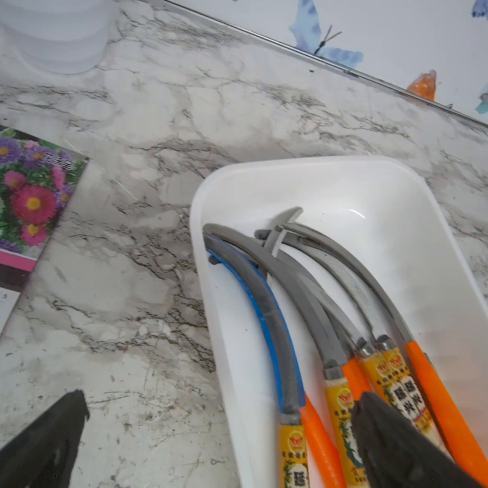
Operator: gripper has to go right for the yellow label at column 337, row 387? Answer yes or no.
Robot: yes
Operator: Give the depth of the yellow label at column 337, row 387 relative to the camera. Reply in plain English.
Robot: 229 mm, roughly.
Operator: Along the line the hand is pointing, how far ahead of the fingertips does the white tray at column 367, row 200 lie? Reply in plain English.
Robot: 242 mm from the fingertips.
